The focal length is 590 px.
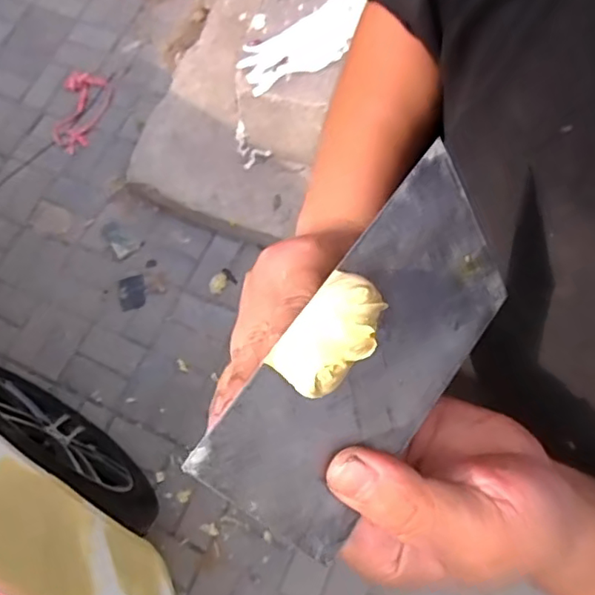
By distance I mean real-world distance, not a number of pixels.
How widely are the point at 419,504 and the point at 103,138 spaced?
1.899m

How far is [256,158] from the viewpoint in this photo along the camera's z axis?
1665 mm

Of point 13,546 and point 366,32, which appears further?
point 13,546

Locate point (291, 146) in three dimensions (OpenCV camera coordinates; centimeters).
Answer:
(-1.6, -40.4, 157.4)

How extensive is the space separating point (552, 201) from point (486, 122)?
0.221ft

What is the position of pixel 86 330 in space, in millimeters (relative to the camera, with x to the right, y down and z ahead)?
(-596, 92, 1655)

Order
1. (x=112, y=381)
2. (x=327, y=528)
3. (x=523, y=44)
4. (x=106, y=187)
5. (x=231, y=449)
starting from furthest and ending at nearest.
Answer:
(x=106, y=187), (x=112, y=381), (x=523, y=44), (x=327, y=528), (x=231, y=449)

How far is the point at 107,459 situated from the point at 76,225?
77.0 cm

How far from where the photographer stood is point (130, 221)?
1767mm

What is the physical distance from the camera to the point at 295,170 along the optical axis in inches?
64.76

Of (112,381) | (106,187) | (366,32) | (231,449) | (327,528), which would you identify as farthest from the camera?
(106,187)

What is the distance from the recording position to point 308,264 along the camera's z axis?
289 millimetres

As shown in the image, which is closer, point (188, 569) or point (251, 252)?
point (188, 569)

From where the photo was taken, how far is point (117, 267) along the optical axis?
1.729m

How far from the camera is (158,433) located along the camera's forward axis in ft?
5.083

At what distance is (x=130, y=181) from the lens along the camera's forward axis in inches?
66.92

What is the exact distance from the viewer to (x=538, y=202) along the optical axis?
27.7cm

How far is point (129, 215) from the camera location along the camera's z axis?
1.773m

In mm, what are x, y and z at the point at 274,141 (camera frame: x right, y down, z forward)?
(-62, -421, 1585)

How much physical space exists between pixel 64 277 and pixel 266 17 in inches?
36.25

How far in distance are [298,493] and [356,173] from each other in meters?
0.256

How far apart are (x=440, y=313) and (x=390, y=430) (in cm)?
4.8

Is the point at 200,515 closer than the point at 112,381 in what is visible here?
Yes
